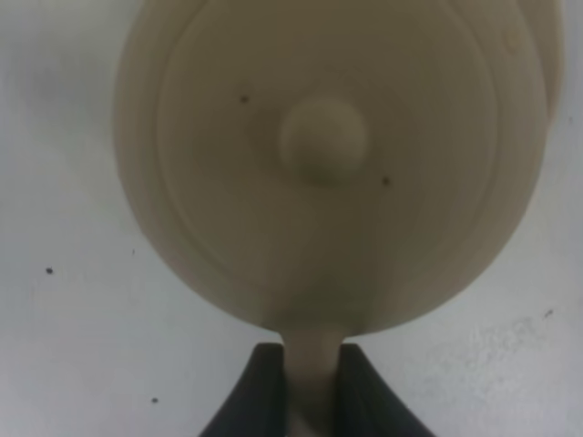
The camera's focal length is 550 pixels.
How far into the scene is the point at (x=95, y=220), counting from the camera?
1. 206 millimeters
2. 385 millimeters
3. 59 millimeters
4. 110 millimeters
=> 1.
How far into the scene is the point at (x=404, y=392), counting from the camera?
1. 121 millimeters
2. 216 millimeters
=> 2.
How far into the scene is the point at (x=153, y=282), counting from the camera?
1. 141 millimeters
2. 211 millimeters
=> 2.
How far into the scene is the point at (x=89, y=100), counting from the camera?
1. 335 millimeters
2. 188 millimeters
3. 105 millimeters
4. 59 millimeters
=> 2.
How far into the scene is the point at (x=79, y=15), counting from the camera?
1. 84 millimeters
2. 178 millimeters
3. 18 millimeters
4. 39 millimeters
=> 2.
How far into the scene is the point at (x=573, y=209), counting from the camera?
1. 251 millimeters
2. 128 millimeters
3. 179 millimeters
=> 3.
